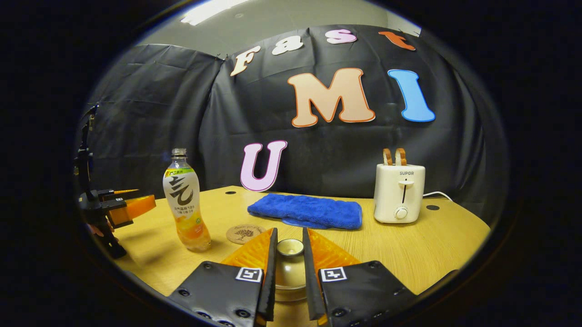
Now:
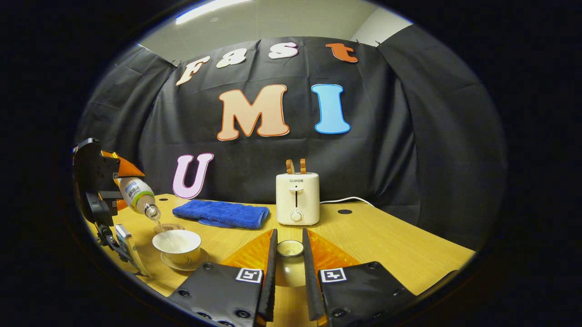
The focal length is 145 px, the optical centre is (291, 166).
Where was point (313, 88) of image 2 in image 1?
[390, 73]
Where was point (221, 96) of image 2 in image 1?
[290, 80]
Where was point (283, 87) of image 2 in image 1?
[359, 70]
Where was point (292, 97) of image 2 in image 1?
[370, 82]
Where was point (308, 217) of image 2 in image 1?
[411, 214]
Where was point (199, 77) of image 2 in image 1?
[256, 65]
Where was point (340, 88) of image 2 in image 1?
[415, 74]
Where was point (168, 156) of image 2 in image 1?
[233, 146]
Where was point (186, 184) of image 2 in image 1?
[256, 175]
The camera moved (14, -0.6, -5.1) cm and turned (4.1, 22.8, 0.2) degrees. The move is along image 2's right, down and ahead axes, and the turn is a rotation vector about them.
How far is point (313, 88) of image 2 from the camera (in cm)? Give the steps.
Match in image 1: (390, 73)
Lens distortion: too large to triangulate
Estimated depth ~ 66.9 cm
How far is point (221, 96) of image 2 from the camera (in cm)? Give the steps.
Match in image 1: (290, 80)
Lens distortion: too large to triangulate
Estimated depth ~ 69.5 cm
